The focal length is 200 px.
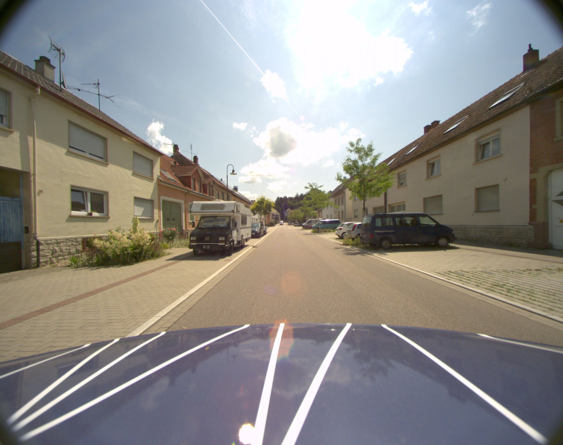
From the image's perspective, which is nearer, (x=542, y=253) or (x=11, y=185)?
(x=11, y=185)

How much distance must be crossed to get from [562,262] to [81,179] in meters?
19.4

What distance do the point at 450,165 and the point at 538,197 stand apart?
223 inches

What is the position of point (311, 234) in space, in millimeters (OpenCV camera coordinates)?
(3739, 1257, 25800)

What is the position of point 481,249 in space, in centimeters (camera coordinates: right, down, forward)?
(982, 124, 977)

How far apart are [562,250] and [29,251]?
2171 cm

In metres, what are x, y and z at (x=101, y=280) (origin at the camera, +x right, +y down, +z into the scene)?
(-5.51, 1.70, 6.01)

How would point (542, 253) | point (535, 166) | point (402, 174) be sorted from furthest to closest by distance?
1. point (402, 174)
2. point (535, 166)
3. point (542, 253)

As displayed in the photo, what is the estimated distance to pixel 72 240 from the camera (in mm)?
8713

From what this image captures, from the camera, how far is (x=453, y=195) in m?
14.0

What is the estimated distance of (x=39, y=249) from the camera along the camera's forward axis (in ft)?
24.8

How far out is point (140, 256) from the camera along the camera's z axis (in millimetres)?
8194

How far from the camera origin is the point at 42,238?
25.2 ft

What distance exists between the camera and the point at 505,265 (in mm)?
6817

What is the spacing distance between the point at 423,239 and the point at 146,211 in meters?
17.0

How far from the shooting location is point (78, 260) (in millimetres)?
7497

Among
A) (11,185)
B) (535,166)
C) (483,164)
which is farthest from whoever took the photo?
(483,164)

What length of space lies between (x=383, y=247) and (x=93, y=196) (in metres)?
16.6

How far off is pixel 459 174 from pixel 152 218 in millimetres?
21518

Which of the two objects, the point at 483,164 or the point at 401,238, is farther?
the point at 483,164

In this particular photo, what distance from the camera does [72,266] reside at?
7.74m

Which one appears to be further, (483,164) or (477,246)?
(483,164)

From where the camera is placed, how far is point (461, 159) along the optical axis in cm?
1332
